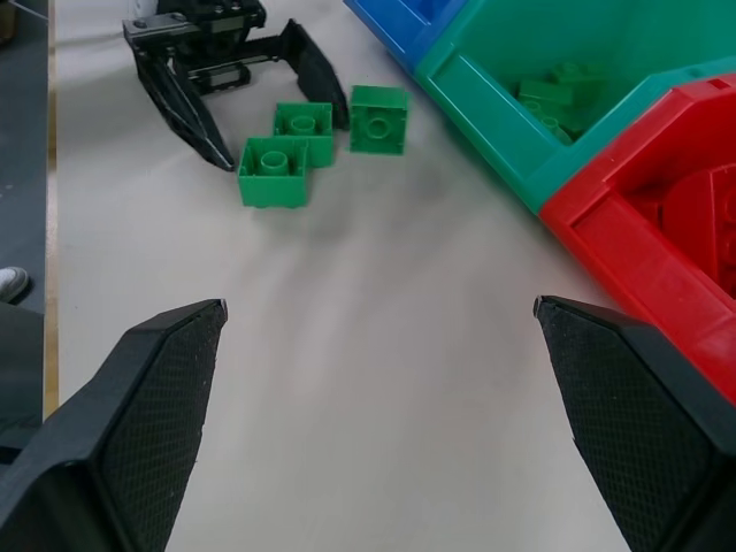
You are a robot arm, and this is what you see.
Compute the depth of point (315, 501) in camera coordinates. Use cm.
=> 16.0
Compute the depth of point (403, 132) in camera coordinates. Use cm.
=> 26.1
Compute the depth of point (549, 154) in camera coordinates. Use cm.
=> 21.9
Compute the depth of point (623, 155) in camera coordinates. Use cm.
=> 19.1
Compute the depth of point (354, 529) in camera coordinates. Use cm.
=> 15.5
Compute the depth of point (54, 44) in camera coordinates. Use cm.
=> 33.4
